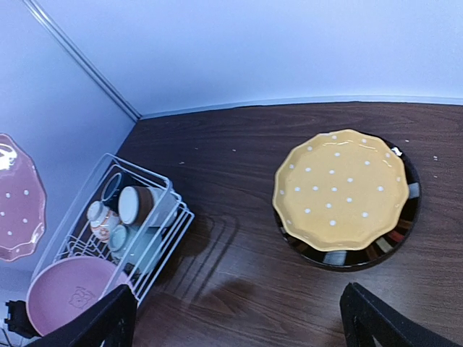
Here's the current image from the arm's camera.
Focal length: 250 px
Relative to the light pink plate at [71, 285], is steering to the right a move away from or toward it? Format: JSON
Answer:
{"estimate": "away from"}
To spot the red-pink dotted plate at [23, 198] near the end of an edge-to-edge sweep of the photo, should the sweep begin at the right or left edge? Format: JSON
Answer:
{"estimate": "right"}
